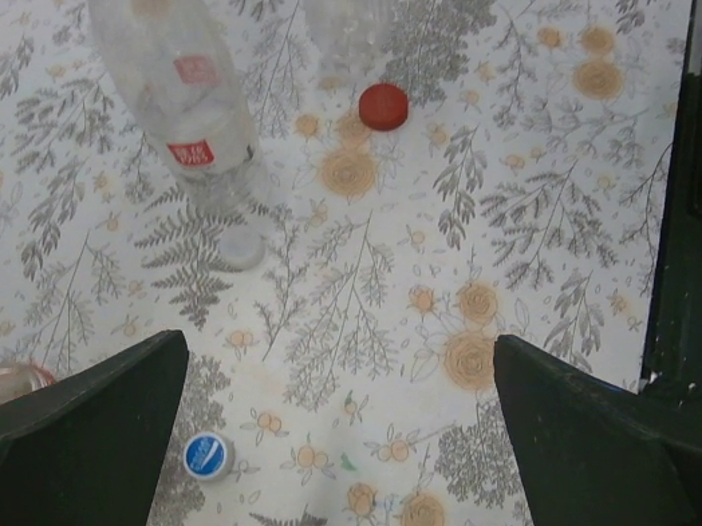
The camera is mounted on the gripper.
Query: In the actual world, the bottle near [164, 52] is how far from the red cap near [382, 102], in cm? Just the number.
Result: 19.9
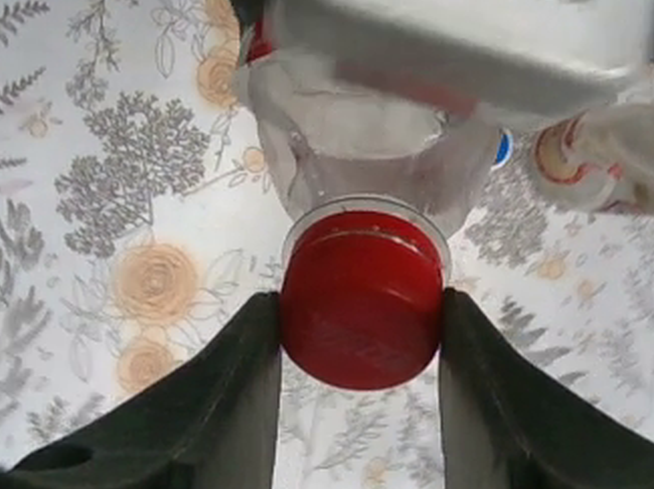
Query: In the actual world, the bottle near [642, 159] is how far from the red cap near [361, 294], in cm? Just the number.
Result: 26.2
